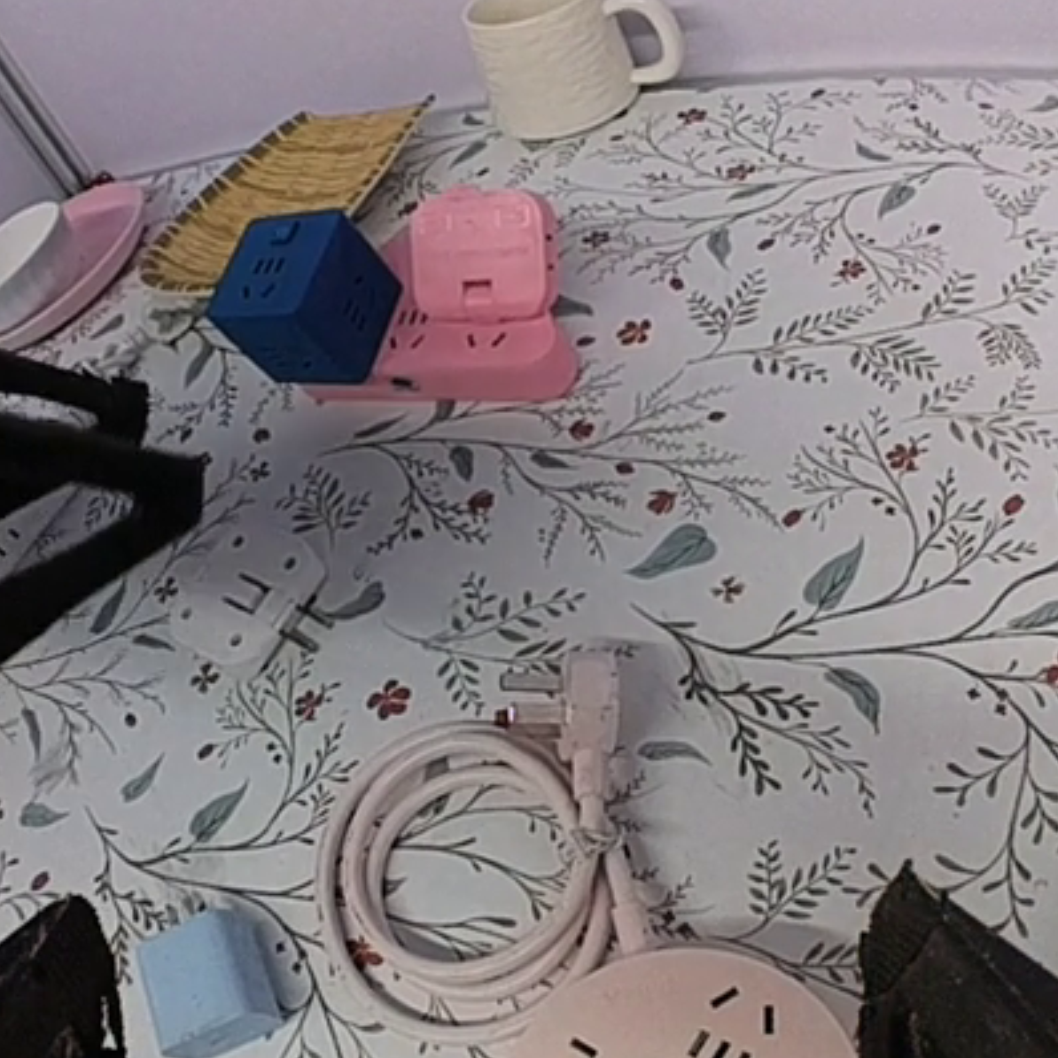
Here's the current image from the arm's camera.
Width across the blue cube near x=304, y=299, please. Maybe 7.9 centimeters.
Measure how far the blue cube near x=304, y=299 and the pale blue plug near x=203, y=968 are from each other. Estimated: 26.3 centimeters.
